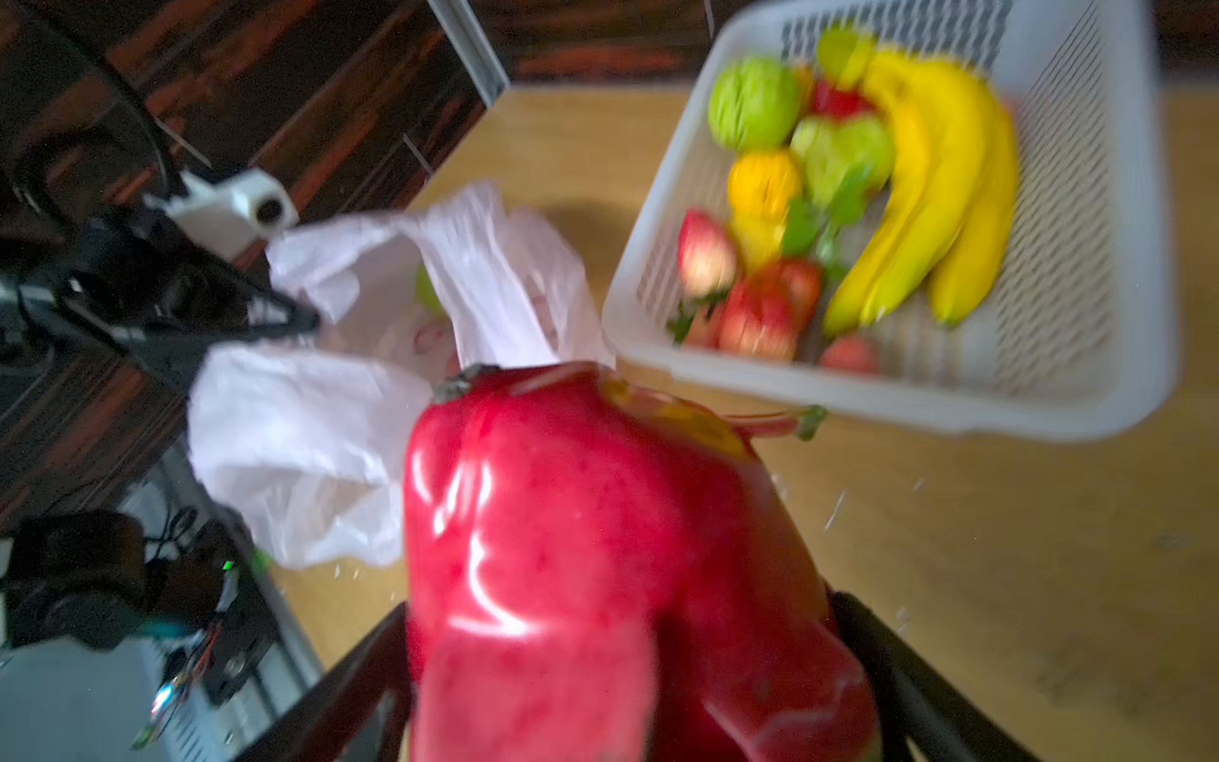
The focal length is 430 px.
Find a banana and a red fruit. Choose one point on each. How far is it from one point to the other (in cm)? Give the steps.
Banana: pixel (967, 271), depth ≈ 27.0 cm
Red fruit: pixel (705, 244), depth ≈ 31.4 cm
Difference across the image ≈ 16.0 cm
Depth difference = 31.4 − 27.0 = 4.4 cm
Total distance = √(difference across the image² + depth difference²) = √(16.0² + 4.4²) = 16.6 cm
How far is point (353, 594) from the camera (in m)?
0.388
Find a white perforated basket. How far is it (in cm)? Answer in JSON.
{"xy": [1056, 363], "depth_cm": 20.9}
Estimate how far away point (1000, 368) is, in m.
0.258
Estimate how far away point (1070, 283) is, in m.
0.218
